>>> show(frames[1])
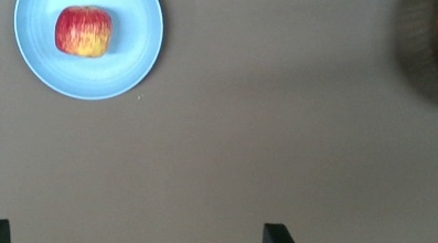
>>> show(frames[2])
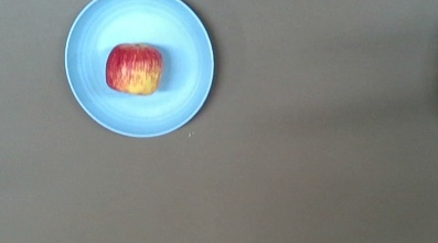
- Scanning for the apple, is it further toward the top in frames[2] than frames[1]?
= no
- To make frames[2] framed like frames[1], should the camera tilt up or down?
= down
